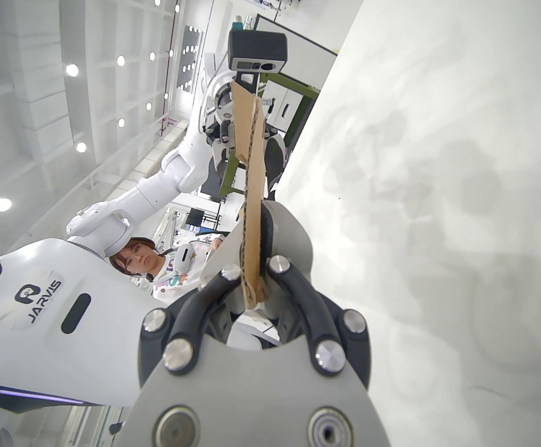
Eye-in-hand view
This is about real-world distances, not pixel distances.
What's the straight distance from the point at <418, 334> over to the point at <449, 38>? Round it.
1 ft
Would you say the point at <137, 59> is behind the table @ <422, 169>, depth-wise, from the camera's view?
A. No
B. Yes
B
Work out how far the point at <92, 175> is from the camera's viewpoint.
A. 14 ft
B. 30 ft
C. 7 ft
D. 3 ft
A
Can you tell how much farther the camera is from the point at <97, 23> than from the point at <449, 38>?
A. 10 ft
B. 5 ft
A
how far away is the point at <137, 59> from the table @ <422, 169>
A. 12 ft
B. 7 ft
C. 21 ft
C
Looking at this photo, what's the depth of the point at <155, 136>?
A. 9 ft
B. 19 ft
B
